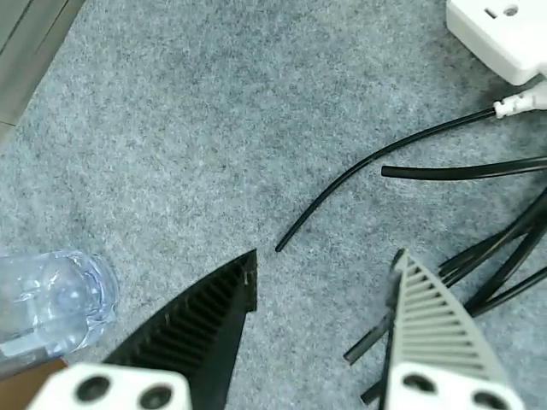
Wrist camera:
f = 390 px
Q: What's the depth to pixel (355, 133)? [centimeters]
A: about 19.9 cm
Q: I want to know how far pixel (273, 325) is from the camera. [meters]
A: about 0.210 m
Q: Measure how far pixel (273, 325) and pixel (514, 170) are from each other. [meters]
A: about 0.136 m
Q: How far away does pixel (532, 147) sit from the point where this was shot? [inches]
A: about 6.9 in
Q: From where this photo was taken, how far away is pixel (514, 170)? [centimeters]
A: about 14.7 cm
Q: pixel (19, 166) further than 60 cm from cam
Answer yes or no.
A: no
